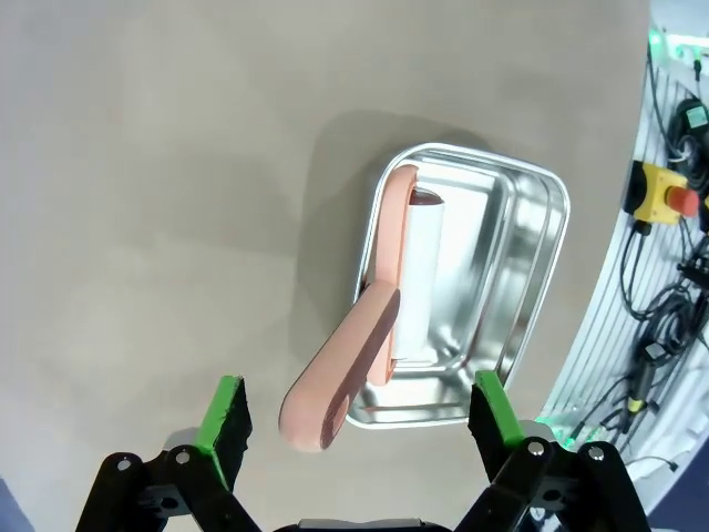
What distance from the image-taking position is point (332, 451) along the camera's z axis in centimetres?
33.3

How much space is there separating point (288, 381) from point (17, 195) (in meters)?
0.239

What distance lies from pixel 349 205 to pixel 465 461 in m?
0.299

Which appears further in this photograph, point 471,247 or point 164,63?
point 471,247

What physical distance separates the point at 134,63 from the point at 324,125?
0.122 meters

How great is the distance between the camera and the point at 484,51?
229mm

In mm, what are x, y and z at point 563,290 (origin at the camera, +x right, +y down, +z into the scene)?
(183, 17, 319)

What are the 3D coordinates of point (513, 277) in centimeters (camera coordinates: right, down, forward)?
(11.3, 0.4, 26.9)

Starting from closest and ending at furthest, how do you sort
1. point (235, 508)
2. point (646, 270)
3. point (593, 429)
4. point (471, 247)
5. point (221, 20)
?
point (235, 508) → point (221, 20) → point (471, 247) → point (646, 270) → point (593, 429)

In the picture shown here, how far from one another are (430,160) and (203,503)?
8.84 inches

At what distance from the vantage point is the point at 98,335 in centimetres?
24.6

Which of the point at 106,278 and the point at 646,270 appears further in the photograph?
the point at 646,270

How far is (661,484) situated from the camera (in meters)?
0.715

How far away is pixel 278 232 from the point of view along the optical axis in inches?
9.78

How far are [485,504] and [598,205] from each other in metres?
0.302

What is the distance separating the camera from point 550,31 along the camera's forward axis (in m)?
0.230

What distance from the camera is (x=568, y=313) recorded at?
0.330 m

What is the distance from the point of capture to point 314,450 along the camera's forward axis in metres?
0.123

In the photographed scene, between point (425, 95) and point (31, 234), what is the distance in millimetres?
276

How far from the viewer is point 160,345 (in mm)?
259

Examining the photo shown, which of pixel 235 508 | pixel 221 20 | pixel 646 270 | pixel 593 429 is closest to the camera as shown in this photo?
pixel 235 508

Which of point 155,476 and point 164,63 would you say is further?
point 164,63

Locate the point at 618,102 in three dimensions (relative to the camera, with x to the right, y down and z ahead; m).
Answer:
(0.219, -0.140, 0.261)
